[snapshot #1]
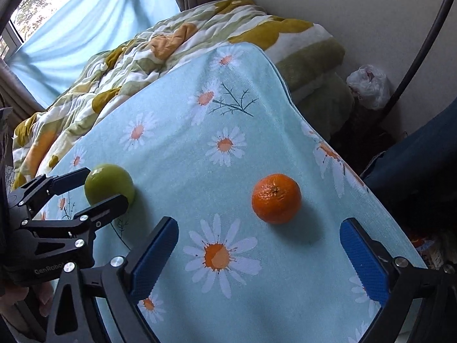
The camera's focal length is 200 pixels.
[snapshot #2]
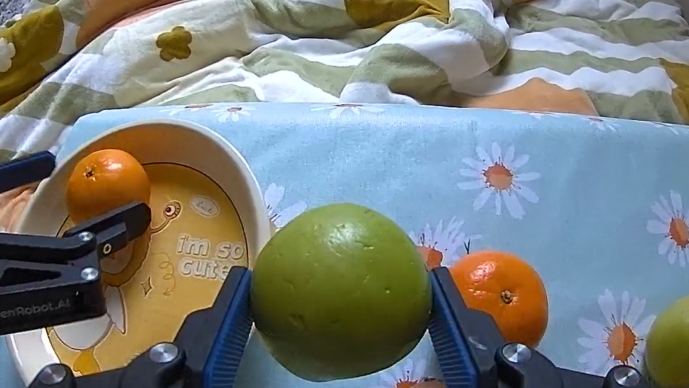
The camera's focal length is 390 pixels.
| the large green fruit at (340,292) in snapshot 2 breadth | 4.8 cm. |
